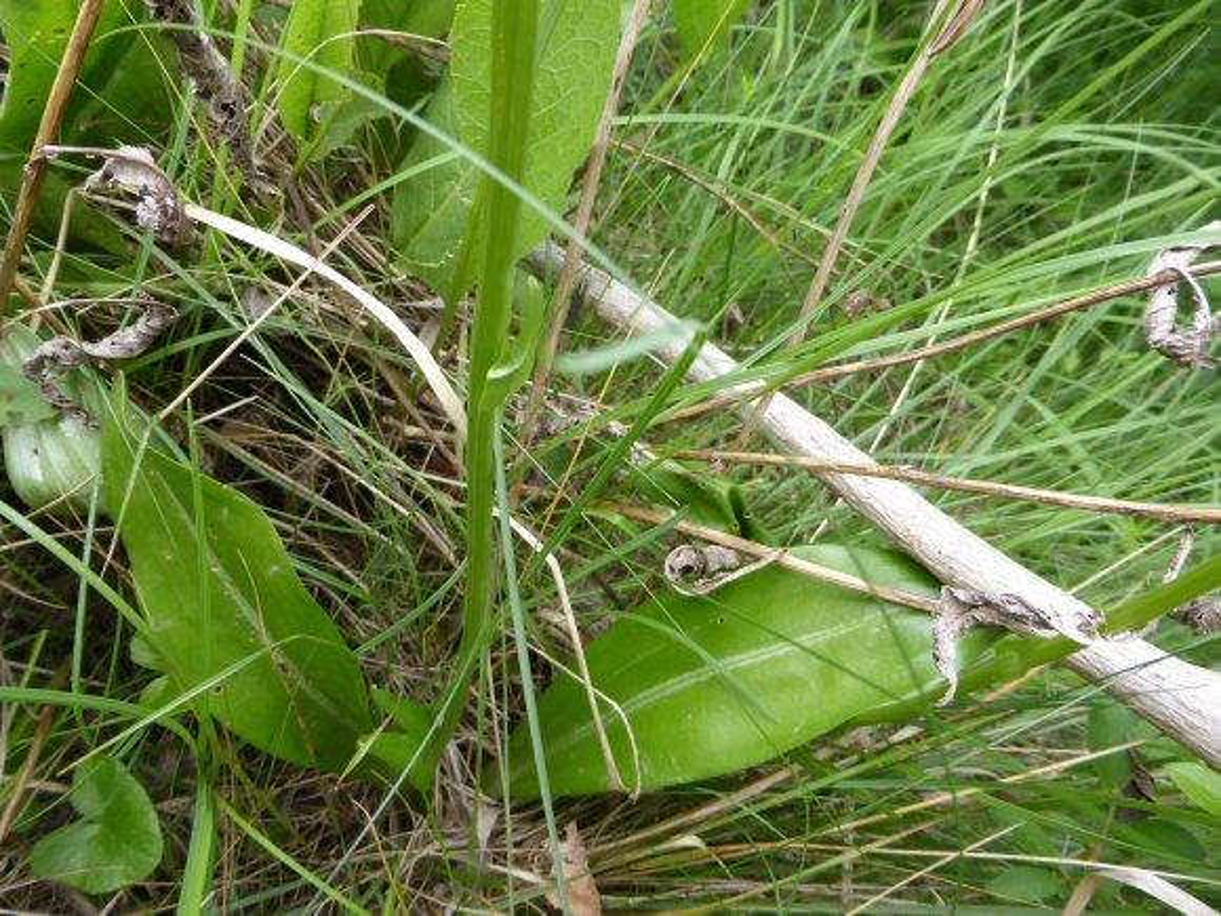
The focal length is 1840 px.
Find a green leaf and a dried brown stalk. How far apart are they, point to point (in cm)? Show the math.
Green leaf: pixel (737, 676), depth ~ 41.5 cm
Dried brown stalk: pixel (771, 556), depth ~ 41.5 cm
Difference in the image plane ~ 2.8 cm
Depth difference = 41.5 - 41.5 = 0.0 cm
Straight-line distance = sqrt(difference in the image plane**2 + depth difference**2) = sqrt(2.8**2 + 0.0**2) = 2.8 cm
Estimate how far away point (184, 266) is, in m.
0.44
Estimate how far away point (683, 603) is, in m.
0.43
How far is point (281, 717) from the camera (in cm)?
41.6
